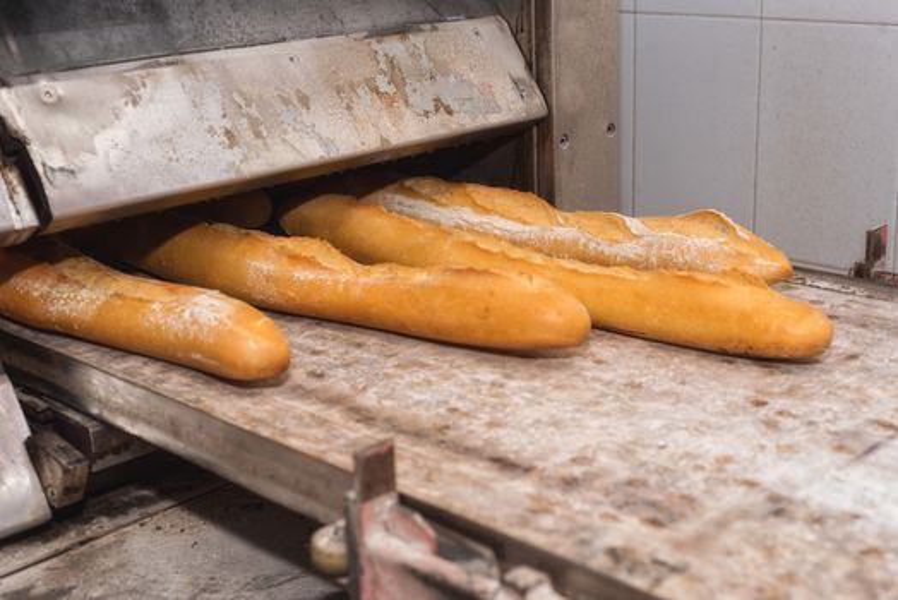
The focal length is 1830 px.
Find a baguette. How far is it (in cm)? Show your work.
Location: (598, 288)
Edges: (290, 211), (825, 340)
Apparent size = √((825 - 290)² + (340 - 211)²) = 550 px
Actual size ≈ 42.0 cm
Distance = focal length × actual size / apparent size = 1830 × 42.0 / 550 = 139.7 cm
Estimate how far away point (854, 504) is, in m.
1.15
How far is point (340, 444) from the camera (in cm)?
123.2
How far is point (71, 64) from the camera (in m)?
1.44
